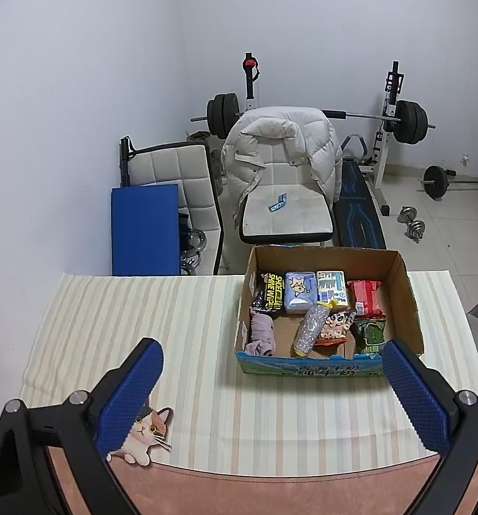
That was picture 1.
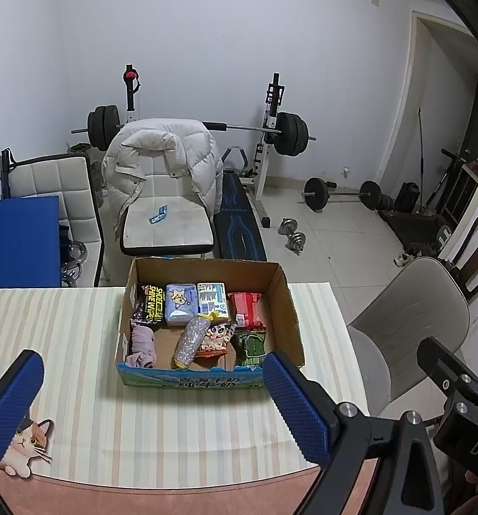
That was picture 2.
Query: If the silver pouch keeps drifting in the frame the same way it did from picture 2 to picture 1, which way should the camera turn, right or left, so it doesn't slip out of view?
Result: right
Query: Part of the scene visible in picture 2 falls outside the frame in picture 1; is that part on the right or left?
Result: right
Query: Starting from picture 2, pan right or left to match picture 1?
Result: left
